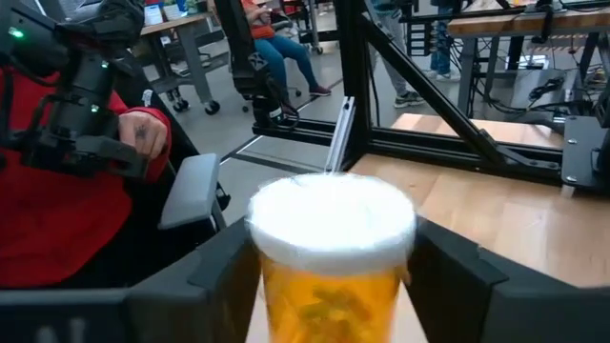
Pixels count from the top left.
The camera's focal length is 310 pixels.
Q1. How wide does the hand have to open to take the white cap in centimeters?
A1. In reality, the white cap is 4.7 cm wide.

